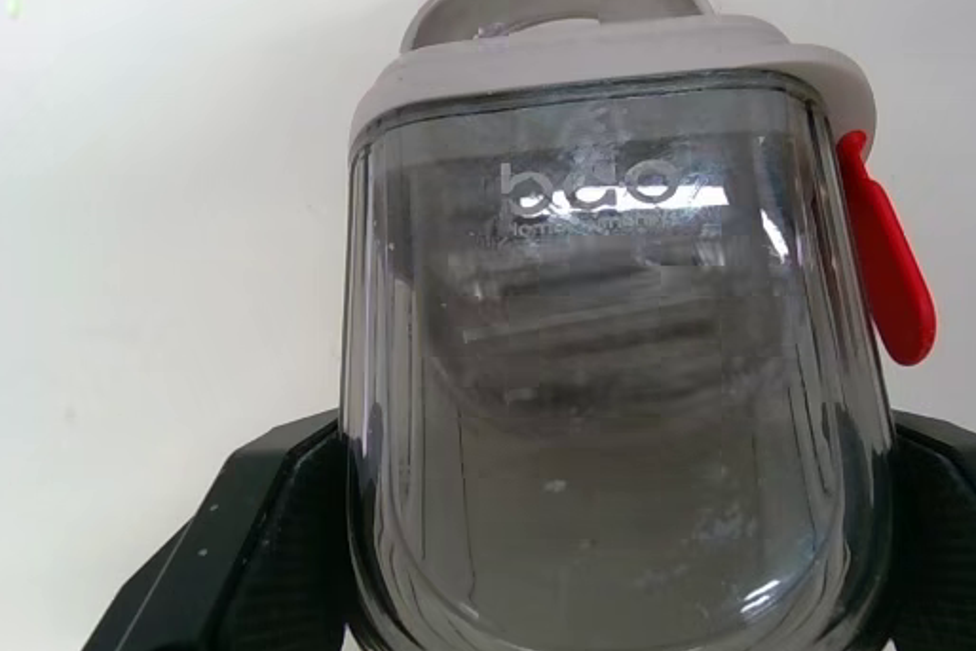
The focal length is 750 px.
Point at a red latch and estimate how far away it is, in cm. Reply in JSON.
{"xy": [900, 300], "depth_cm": 9.3}
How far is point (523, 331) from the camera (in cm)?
8.7
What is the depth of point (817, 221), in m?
0.087
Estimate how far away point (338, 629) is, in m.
0.084
